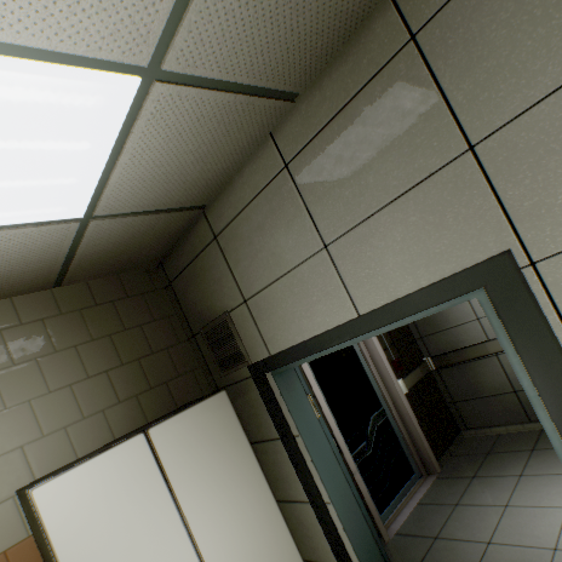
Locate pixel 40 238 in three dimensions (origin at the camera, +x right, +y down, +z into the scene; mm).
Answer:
(-1279, -221, 2101)

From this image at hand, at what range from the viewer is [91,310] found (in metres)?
2.93

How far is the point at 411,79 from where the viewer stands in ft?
5.24

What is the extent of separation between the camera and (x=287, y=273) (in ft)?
7.55

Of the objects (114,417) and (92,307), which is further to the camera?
(92,307)

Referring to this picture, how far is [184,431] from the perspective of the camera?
235 centimetres

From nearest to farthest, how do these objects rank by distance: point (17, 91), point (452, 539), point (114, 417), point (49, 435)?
1. point (17, 91)
2. point (49, 435)
3. point (114, 417)
4. point (452, 539)

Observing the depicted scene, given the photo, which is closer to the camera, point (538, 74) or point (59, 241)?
point (538, 74)

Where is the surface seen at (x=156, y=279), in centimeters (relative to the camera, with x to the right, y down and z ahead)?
(-107, 0, 336)

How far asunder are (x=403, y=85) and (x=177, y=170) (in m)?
1.16

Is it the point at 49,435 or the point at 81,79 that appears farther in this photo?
the point at 49,435

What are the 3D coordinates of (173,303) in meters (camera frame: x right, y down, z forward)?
(-0.92, 0.20, 3.32)

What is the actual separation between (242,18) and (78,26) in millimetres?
530

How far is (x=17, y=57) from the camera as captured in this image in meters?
1.17

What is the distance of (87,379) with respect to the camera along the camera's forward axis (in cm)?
271

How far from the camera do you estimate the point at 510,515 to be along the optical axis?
3252mm

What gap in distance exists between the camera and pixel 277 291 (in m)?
2.39

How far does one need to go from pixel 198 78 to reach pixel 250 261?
1.16 meters

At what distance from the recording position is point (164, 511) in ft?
6.87

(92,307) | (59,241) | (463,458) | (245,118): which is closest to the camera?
(245,118)

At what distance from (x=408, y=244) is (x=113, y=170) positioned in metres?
1.40

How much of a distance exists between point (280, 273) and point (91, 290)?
1.60 metres

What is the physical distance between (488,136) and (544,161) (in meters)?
0.21
